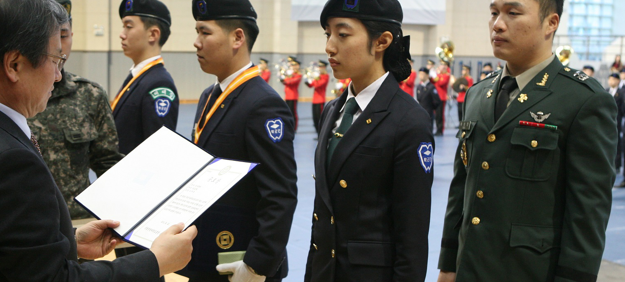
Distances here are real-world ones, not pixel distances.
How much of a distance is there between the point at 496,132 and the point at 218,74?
3.70 feet

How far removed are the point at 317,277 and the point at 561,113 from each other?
2.87 ft

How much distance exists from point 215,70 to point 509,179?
1.22m

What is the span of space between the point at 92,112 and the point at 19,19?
1.57m

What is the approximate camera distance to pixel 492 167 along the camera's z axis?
6.52ft

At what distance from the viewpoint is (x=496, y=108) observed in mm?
2093

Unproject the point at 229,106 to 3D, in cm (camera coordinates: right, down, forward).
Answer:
(-32, -13, 237)

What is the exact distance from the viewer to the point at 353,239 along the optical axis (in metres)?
1.89

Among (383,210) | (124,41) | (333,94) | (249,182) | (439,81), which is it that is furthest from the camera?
(333,94)

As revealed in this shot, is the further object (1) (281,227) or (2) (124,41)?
(2) (124,41)

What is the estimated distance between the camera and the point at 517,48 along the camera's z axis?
78.0 inches

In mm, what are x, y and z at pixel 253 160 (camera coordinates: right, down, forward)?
(-213, 72, 2260)

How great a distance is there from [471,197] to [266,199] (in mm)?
684

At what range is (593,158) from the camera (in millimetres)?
1817

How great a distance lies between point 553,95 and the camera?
191 cm

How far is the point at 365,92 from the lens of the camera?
6.53 feet

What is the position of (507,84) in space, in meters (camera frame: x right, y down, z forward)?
(0.64, -0.18, 2.10)

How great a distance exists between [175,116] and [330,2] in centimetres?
131

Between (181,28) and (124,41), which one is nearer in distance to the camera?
(124,41)

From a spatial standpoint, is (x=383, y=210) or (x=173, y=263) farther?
(x=383, y=210)

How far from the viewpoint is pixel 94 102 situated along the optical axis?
2654 millimetres

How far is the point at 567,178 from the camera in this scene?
185 cm

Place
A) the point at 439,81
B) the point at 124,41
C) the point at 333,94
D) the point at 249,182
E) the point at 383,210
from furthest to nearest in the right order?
1. the point at 333,94
2. the point at 439,81
3. the point at 124,41
4. the point at 249,182
5. the point at 383,210
